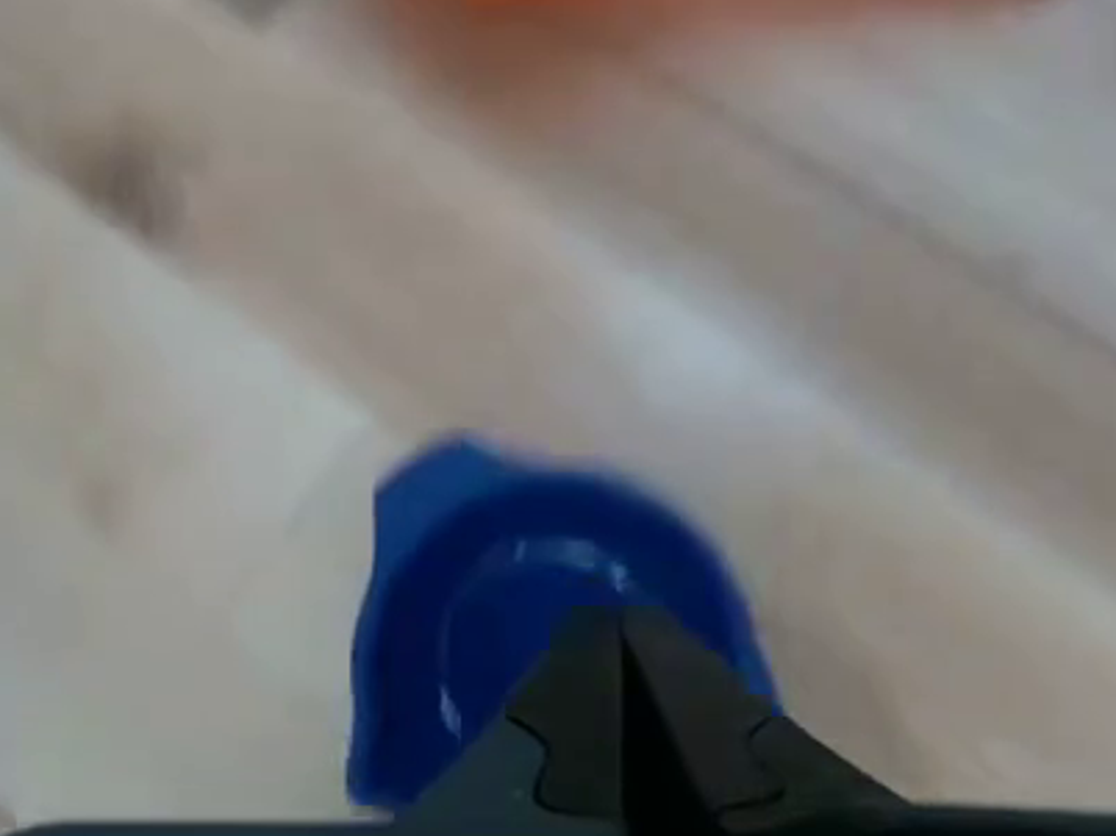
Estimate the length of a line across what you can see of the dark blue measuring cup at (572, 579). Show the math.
Physical size ≈ 5.6 cm
Edges: (354, 645), (705, 539)
Size in the image = √((705 - 354)² + (645 - 539)²) = 367 px
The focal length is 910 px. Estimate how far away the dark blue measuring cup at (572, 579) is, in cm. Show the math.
Depth = focal length · physical size / size in the image = 910 · 5.6 / 367 = 13.9 cm
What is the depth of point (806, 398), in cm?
14.2
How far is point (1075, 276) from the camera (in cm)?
14.1
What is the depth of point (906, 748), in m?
0.134
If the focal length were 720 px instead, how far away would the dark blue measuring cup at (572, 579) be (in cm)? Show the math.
Depth = focal length · physical size / size in the image = 720 · 5.6 / 367 = 11.0 cm
